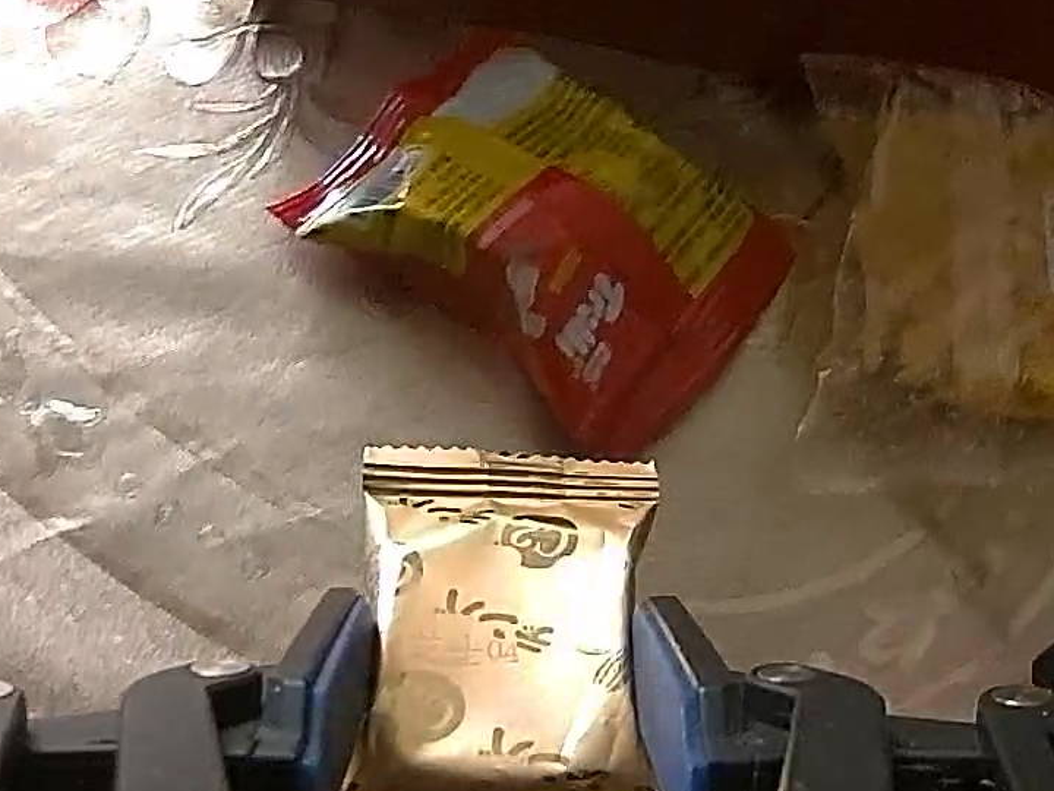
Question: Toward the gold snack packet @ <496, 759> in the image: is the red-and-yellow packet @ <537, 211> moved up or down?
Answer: down

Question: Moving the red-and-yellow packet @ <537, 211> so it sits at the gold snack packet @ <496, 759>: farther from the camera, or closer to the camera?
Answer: closer

